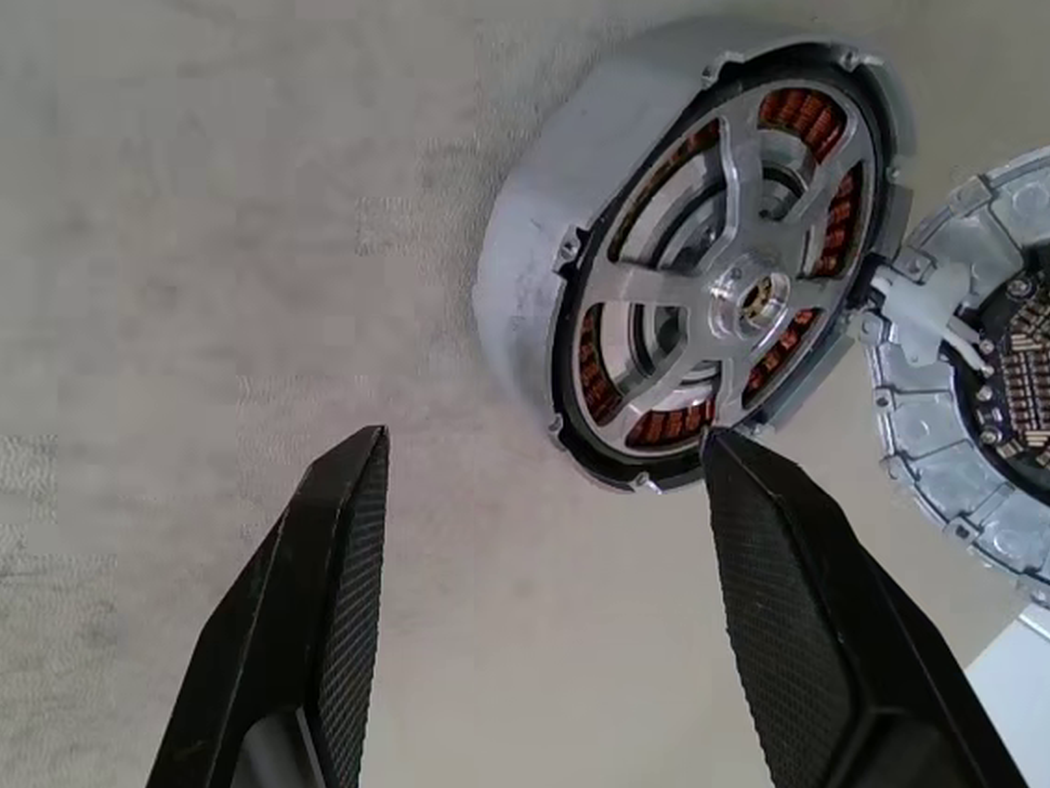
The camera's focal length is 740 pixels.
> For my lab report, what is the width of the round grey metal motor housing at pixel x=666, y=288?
The width across the round grey metal motor housing at pixel x=666, y=288 works out to 10 cm.
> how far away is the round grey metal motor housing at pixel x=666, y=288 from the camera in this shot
In camera coordinates, the round grey metal motor housing at pixel x=666, y=288 has a depth of 15 cm.
